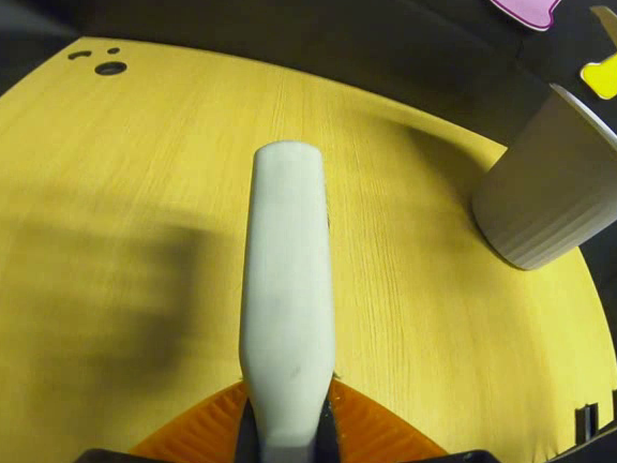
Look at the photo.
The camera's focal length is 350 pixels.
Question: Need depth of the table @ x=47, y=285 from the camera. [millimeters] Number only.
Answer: 223

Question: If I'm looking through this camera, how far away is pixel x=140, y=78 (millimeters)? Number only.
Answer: 422

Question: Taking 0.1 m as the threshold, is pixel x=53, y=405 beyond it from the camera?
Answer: yes

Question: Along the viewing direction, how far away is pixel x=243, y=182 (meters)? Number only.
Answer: 0.359

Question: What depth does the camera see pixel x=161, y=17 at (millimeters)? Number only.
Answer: 434

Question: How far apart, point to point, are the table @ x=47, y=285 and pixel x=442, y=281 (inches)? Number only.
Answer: 15.9

